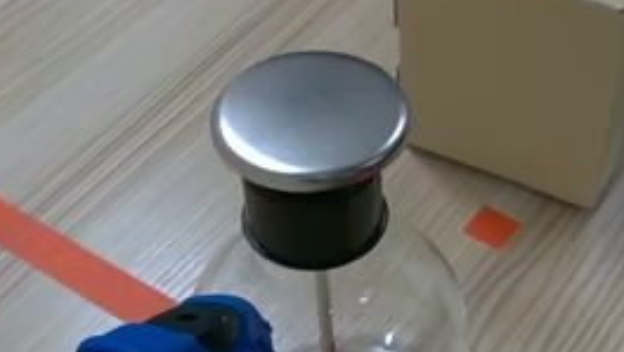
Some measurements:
Would you mind estimating how wide the metal cap is in centimeters?
Answer:
4.7
Does the metal cap or the cardboard box at pixel column 533, row 72 sit farther from the camera?
Answer:
cardboard box
